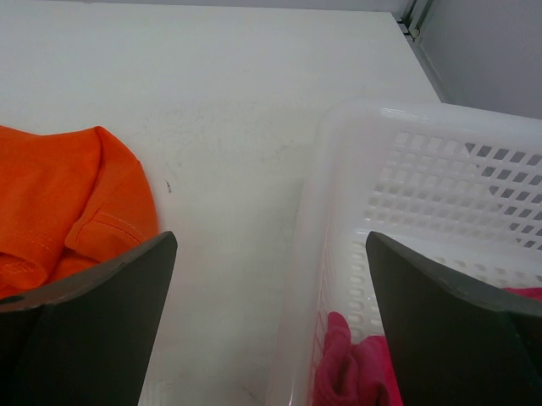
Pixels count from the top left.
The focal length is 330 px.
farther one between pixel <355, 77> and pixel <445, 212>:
pixel <355, 77>
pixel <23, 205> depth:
23.6 cm
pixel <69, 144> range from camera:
27.0 cm
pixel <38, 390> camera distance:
6.8 cm
